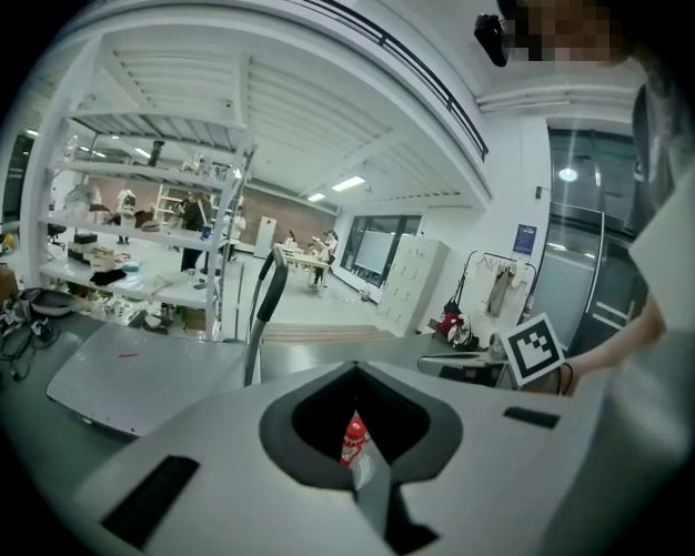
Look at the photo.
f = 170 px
Input: So how far away from us is the spot at 325,329 in this picture?
Output: 2.15 meters
Input: In this picture, how far from the camera is the spot at 456,336?
Output: 2.05 meters
Input: Find the depth of the spot at 366,253.
Output: 5.17 meters
Input: Find the depth of the spot at 419,305.
Output: 2.84 meters
Input: I need the actual distance from the spot at 335,299 to the spot at 308,218, not the on-screen one.
Output: 2.86 meters
Input: Find out if the spot at 272,152 is farther than 7 meters from the camera
Output: No
Input: Which one is less deep in the scene, the spot at 308,218 or the spot at 335,299?
Output: The spot at 335,299
Input: I need the actual distance from the spot at 419,305 to the spot at 366,253, not the on-screen one.
Output: 2.74 meters
